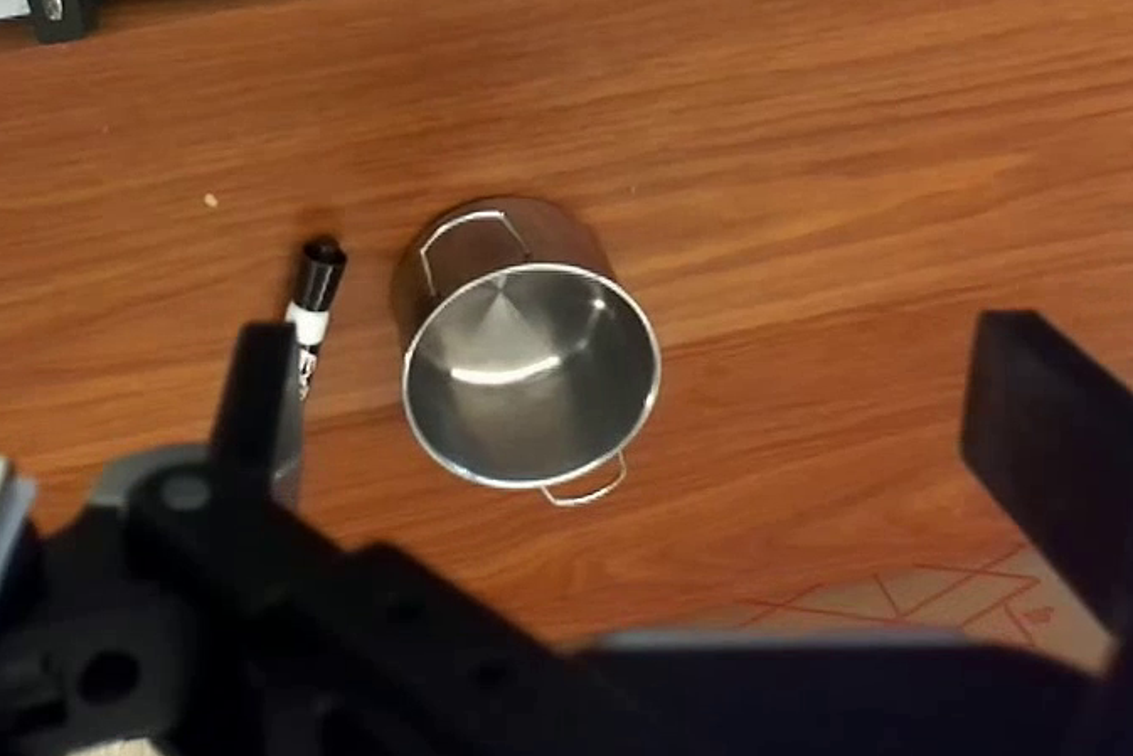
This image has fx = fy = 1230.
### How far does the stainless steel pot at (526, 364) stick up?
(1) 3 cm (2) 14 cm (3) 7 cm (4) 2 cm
3

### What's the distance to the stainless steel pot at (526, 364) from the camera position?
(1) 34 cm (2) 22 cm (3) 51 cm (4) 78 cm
3

